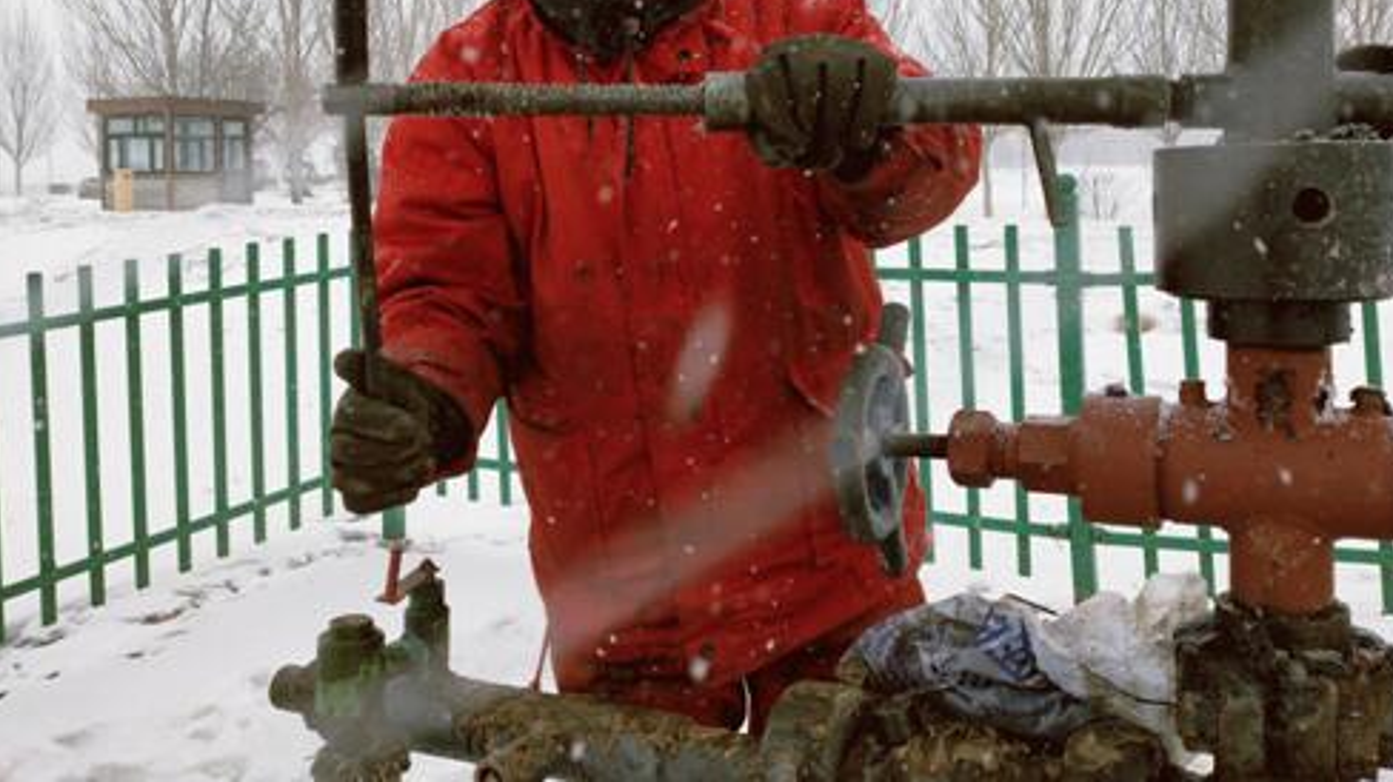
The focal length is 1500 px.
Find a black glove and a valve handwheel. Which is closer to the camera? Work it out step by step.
Black glove: at (389, 432), depth: about 146.3 cm
Valve handwheel: at (869, 443), depth: about 124.5 cm
Depths: 124.5 < 146.3
Closer to the camera: valve handwheel
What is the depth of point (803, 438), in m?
1.90
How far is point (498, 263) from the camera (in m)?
1.87
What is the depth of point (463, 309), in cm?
181.1
